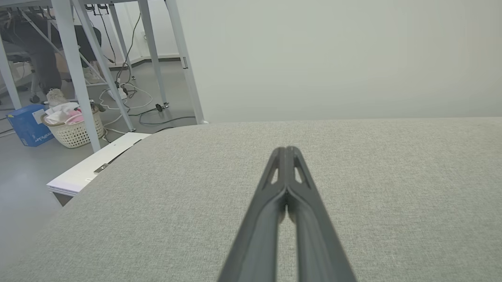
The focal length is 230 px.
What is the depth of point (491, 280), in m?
0.191
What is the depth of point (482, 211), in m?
0.249
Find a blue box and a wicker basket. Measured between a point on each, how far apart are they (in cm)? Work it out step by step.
Blue box: pixel (33, 131), depth ~ 125.3 cm
Wicker basket: pixel (70, 135), depth ~ 117.7 cm
Gap in the image plane ~ 31.1 cm
Depth gap = 125.3 - 117.7 = 7.6 cm
Total distance = sqrt(gap in the image plane**2 + depth gap**2) = sqrt(31.1**2 + 7.6**2) = 32.0 cm
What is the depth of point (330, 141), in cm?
39.3
